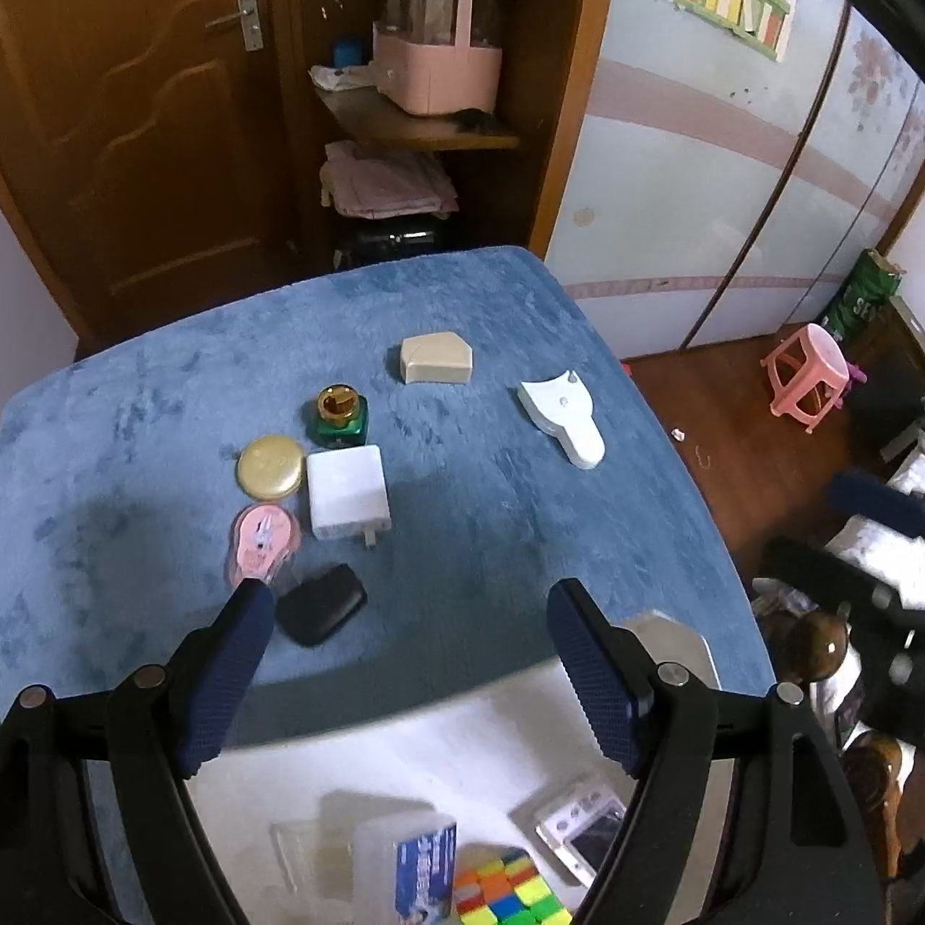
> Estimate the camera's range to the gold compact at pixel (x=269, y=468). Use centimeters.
roughly 31.3 centimeters
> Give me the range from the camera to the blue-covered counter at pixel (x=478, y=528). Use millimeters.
roughly 311 millimeters
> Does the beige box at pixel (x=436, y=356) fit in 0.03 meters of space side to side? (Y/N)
N
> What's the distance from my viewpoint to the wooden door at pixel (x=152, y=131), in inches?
roughly 28.8 inches
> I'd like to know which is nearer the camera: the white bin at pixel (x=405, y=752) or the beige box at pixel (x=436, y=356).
the white bin
